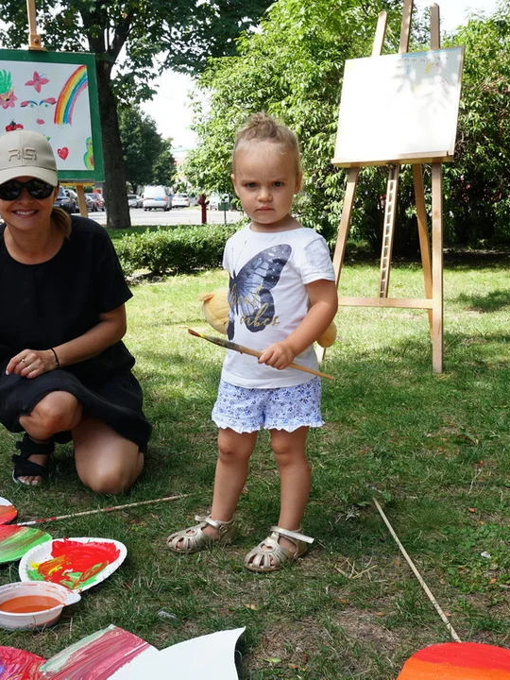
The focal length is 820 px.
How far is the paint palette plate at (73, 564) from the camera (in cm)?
219.4
